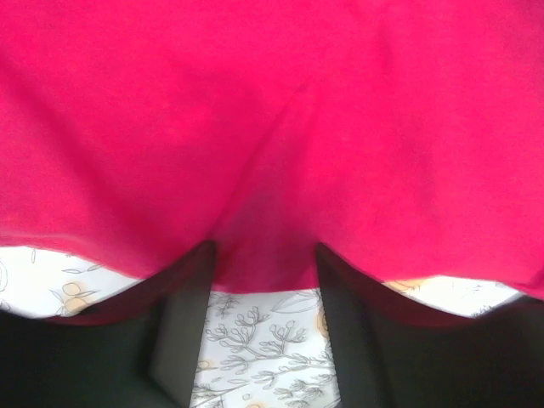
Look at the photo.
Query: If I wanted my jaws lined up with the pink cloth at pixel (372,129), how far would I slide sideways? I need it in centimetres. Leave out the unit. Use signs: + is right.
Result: 4.2
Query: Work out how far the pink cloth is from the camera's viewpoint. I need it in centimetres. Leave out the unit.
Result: 12.6
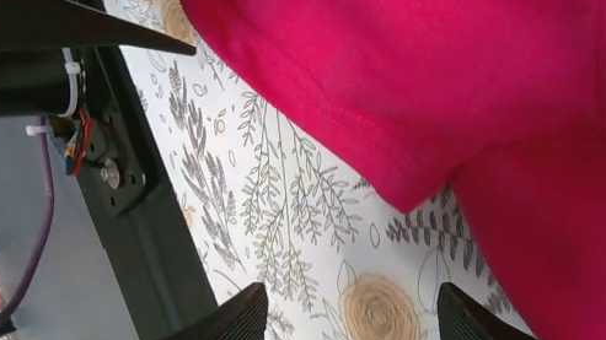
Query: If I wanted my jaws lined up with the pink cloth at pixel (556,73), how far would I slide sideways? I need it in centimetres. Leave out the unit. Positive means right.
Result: 4.8
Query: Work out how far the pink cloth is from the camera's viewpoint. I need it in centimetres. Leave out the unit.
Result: 11.1
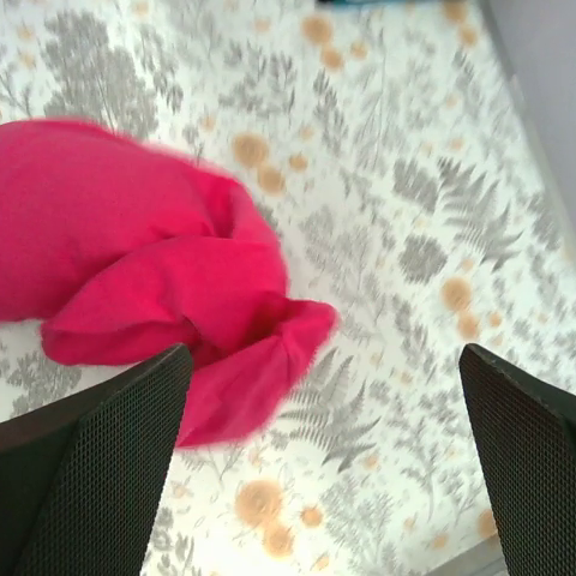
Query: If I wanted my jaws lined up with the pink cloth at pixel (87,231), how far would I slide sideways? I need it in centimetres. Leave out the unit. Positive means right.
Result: -17.5
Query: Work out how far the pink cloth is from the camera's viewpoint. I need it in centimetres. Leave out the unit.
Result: 33.9
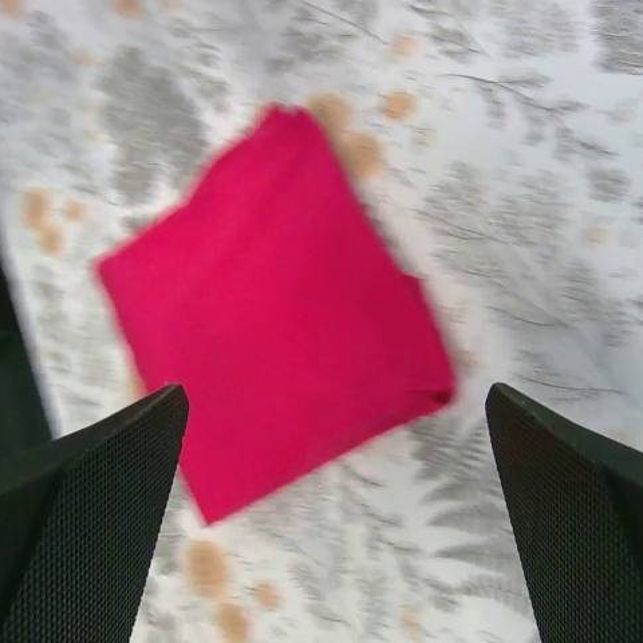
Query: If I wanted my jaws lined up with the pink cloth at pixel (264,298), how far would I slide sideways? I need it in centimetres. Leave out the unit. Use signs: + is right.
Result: -5.1
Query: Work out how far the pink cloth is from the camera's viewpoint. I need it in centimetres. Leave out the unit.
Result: 36.0
